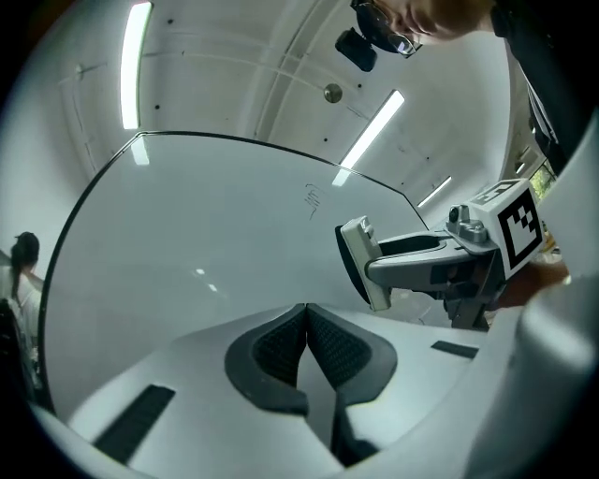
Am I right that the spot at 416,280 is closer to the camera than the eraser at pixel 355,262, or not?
Yes.
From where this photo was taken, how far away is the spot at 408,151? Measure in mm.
Maybe 2556 mm.
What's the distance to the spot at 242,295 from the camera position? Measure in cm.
Its depth is about 15.9 cm.
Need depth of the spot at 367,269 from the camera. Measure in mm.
Looks like 138 mm.
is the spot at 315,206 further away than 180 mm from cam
Yes.
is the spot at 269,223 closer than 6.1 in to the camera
No.
